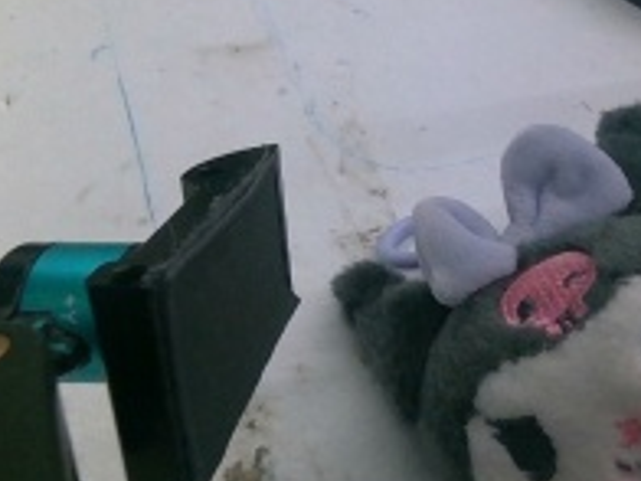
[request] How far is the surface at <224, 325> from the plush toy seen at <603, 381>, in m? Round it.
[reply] 0.06m
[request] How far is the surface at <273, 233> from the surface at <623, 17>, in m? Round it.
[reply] 0.24m
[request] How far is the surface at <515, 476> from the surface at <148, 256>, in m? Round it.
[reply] 0.07m
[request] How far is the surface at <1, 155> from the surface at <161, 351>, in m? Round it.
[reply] 0.17m
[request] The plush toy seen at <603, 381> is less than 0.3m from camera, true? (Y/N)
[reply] Y
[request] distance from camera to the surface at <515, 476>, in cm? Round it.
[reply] 12cm
